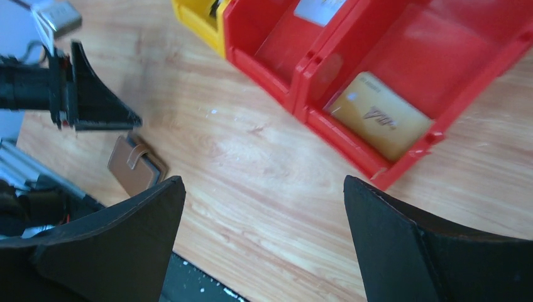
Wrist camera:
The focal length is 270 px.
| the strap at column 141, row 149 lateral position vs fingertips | Left by 18 cm. |
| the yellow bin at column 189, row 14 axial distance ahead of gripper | 28 cm. |
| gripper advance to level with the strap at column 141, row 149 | 18 cm. |
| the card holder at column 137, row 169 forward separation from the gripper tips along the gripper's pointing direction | 16 cm. |
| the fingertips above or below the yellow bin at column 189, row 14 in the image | Below. |
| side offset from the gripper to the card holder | Left by 19 cm. |
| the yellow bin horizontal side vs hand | Left. |
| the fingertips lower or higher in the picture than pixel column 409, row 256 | Higher. |
